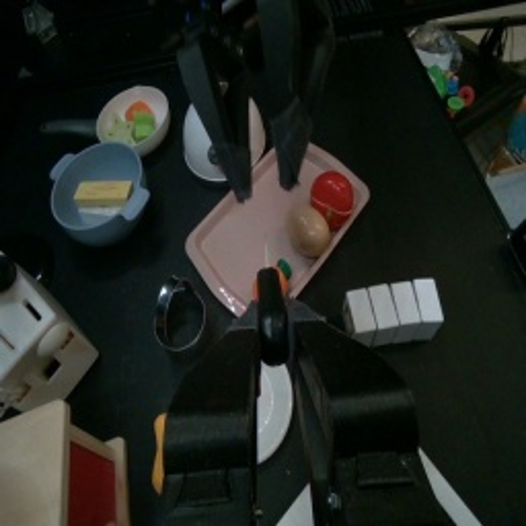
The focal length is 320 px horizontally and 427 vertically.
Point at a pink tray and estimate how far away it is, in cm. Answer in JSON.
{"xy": [229, 247], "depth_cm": 42.0}
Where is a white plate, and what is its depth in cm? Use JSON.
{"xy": [274, 403], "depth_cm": 32.8}
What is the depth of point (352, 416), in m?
0.072
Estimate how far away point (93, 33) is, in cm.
69.0
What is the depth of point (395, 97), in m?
0.534
